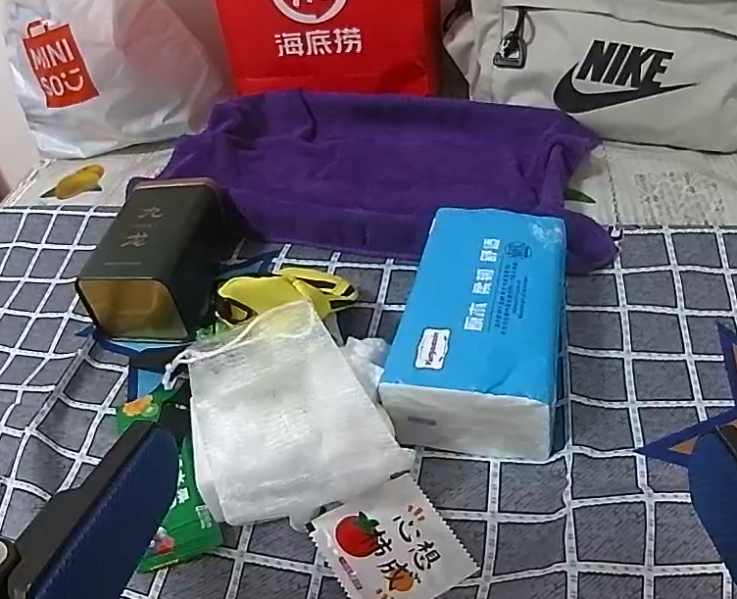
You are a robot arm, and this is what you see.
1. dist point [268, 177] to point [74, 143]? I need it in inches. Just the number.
11.1
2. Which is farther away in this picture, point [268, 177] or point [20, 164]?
point [20, 164]
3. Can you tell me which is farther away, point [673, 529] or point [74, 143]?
point [74, 143]
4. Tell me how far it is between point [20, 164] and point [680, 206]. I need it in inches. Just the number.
38.5
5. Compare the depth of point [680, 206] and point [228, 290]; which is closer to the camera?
point [228, 290]
